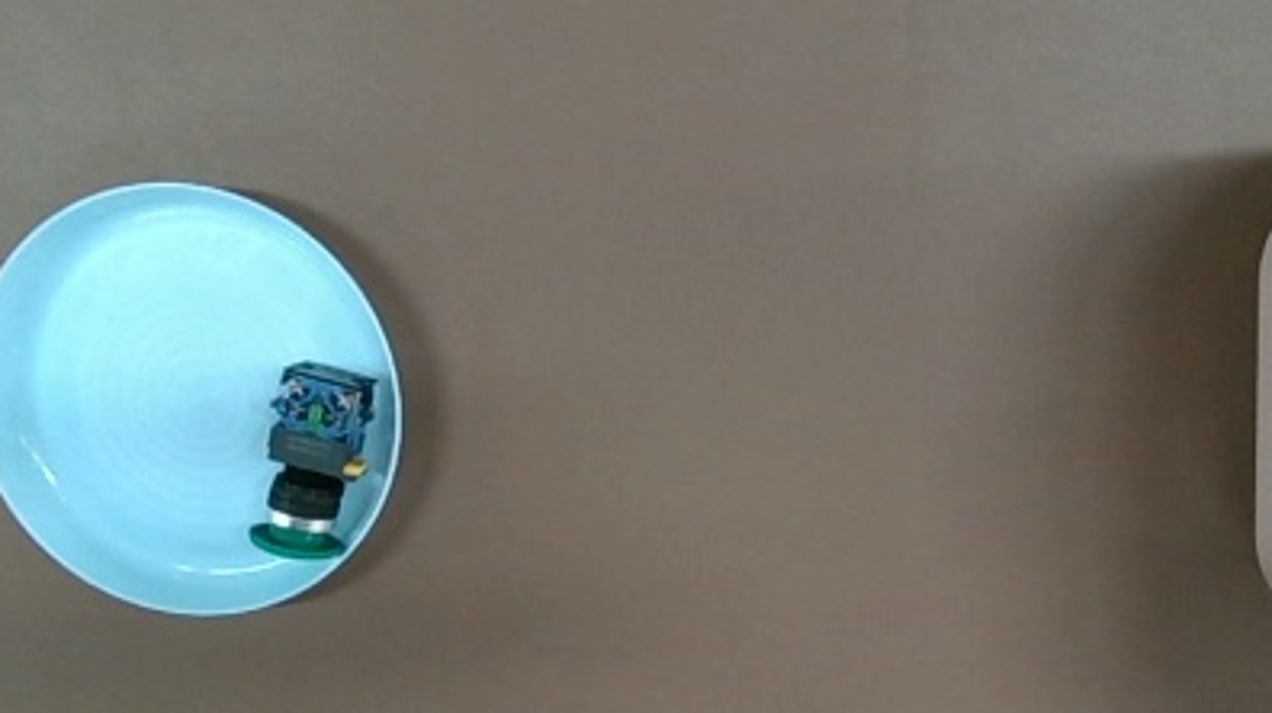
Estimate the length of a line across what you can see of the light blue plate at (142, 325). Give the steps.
Actual span ≈ 18.2 cm
Edge pixels: (40, 544), (328, 255)
Apparent span = √((328 − 40)² + (544 − 255)²) = 408 px
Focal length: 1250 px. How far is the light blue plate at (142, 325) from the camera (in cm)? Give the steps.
Depth = focal length × actual span ÷ apparent span = 1250 × 18.2 ÷ 408 = 55.8 cm
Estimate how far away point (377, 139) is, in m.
0.51
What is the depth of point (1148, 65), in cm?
49.1
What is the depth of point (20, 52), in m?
0.51
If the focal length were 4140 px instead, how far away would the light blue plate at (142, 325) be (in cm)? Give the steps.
Depth = focal length × actual span ÷ apparent span = 4140 × 18.2 ÷ 408 = 184.7 cm
